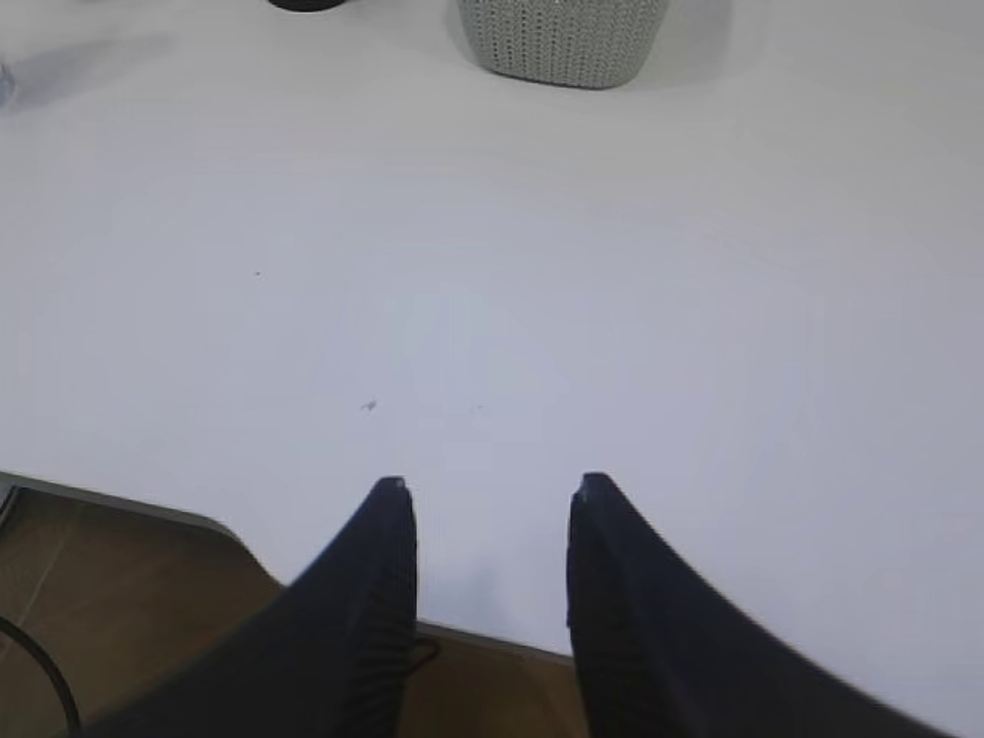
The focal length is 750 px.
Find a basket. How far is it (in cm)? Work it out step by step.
Location: (568, 37)
Endpoints: (468, 45), (652, 45)
Span in the image = 652 - 468 = 184 px
Actual span ~ 12.9 cm
Depth = focal length * actual span / span in the image = 750 * 12.9 / 184 = 52.6 cm
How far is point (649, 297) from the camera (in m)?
0.427
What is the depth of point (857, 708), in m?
0.062
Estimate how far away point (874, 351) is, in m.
0.405
